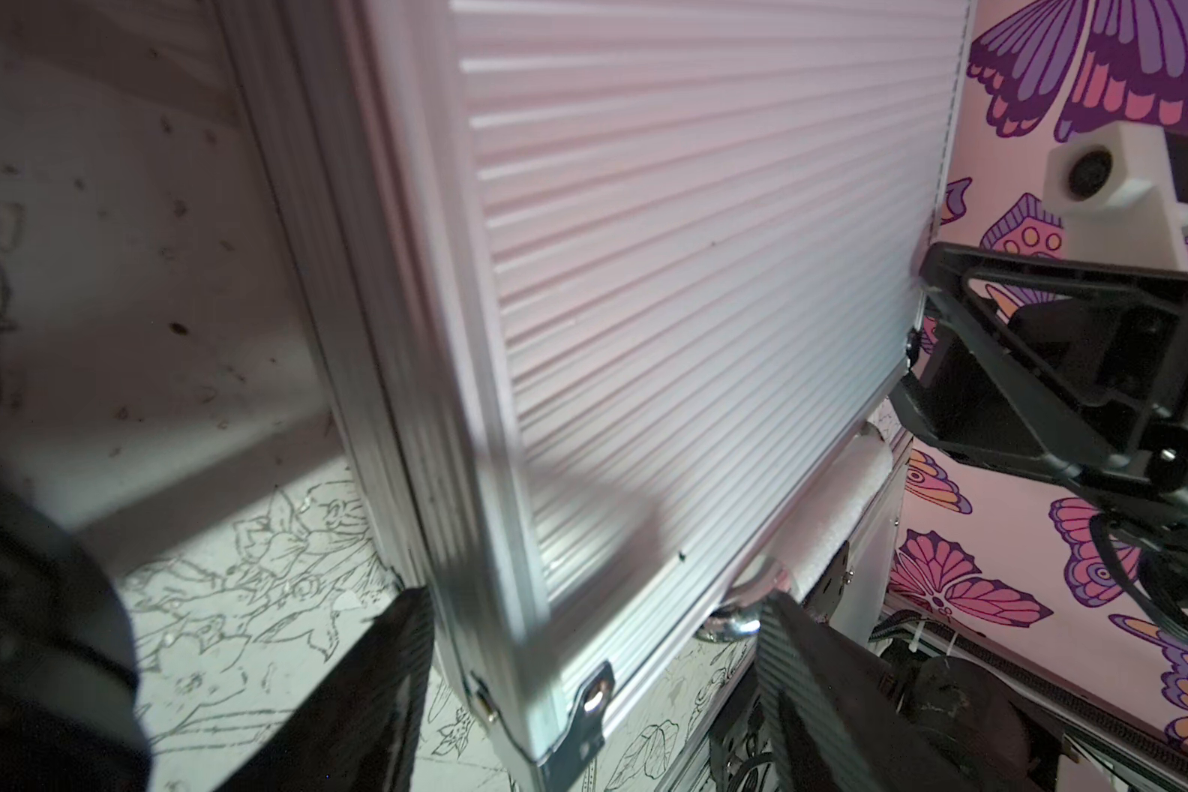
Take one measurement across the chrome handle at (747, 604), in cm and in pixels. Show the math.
True size ≈ 2.6 cm
Opposite edges: (716, 642), (782, 564)
Size in the image = √((782 - 716)² + (642 - 564)²) = 102 px
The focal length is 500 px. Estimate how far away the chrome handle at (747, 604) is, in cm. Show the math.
Depth = focal length × true size / size in the image = 500 × 2.6 / 102 = 12.7 cm
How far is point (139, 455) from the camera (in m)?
0.09
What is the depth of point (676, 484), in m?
0.10
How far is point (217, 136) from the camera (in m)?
0.09
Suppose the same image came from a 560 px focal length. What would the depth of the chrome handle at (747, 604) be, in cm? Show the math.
Depth = focal length × true size / size in the image = 560 × 2.6 / 102 = 14.3 cm
